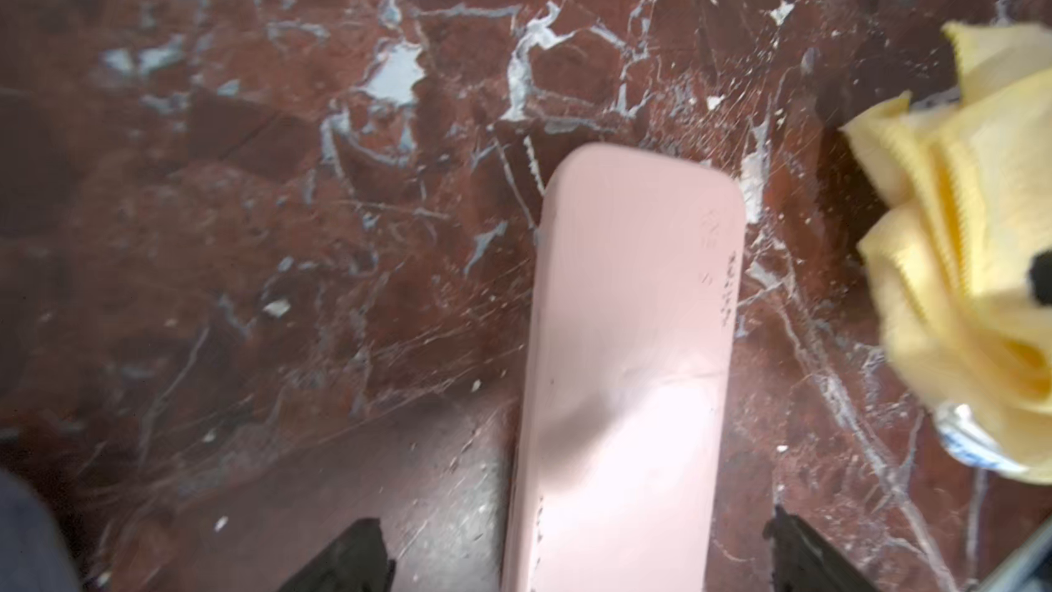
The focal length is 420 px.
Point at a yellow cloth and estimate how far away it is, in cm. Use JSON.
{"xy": [997, 173], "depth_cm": 13.4}
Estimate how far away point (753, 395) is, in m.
0.19
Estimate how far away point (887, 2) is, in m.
0.19
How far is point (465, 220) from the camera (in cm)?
14.6
